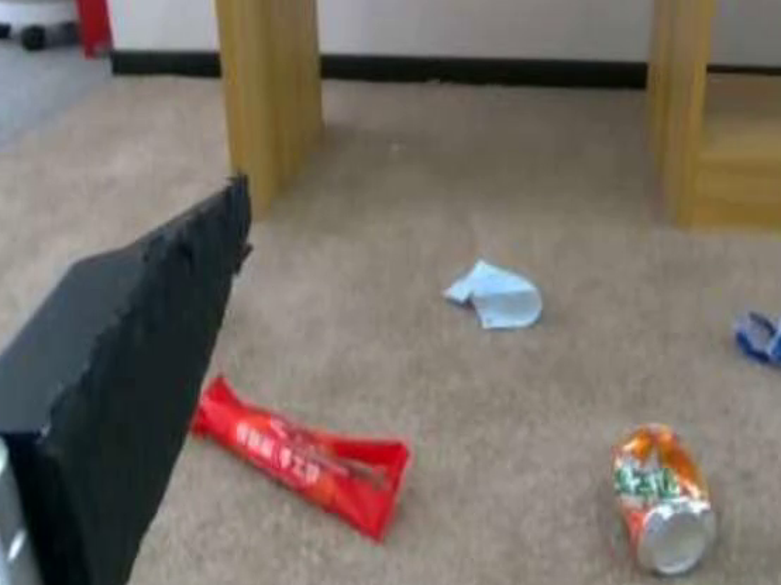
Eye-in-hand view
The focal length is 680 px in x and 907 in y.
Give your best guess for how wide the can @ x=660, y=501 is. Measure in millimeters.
About 74 millimeters across.

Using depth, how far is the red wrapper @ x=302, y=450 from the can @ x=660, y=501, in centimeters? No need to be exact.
Close to 30 centimeters.

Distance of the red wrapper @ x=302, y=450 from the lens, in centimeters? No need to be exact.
The camera is 60 centimeters from the red wrapper @ x=302, y=450.

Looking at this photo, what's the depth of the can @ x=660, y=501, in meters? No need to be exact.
It's 0.54 meters away.

